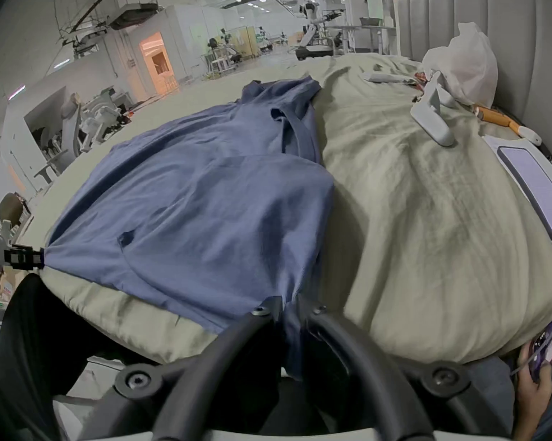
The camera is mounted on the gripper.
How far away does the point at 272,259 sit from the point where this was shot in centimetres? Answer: 14.0 centimeters
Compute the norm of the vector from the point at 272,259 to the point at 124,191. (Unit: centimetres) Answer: 31.1 centimeters
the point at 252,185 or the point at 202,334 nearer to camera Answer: the point at 202,334
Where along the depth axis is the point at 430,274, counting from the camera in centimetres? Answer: 11.6 centimeters
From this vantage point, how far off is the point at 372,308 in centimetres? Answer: 11.6 centimeters
